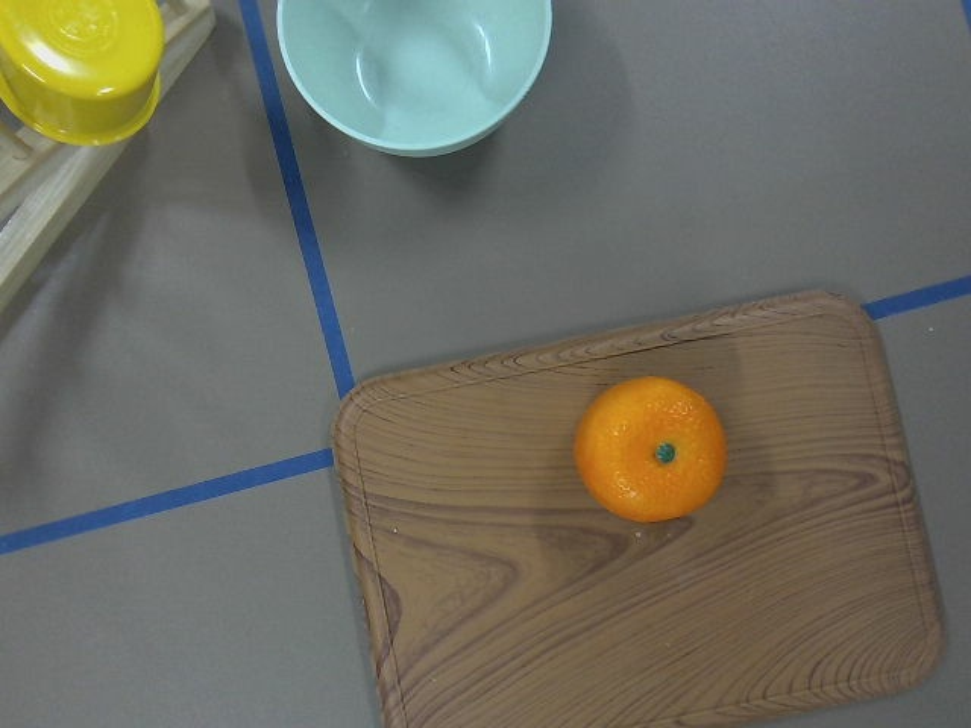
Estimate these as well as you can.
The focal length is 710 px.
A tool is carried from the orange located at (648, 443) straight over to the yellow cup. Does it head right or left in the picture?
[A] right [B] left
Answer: B
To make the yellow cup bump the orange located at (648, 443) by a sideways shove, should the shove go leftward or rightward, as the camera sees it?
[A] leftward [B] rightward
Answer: B
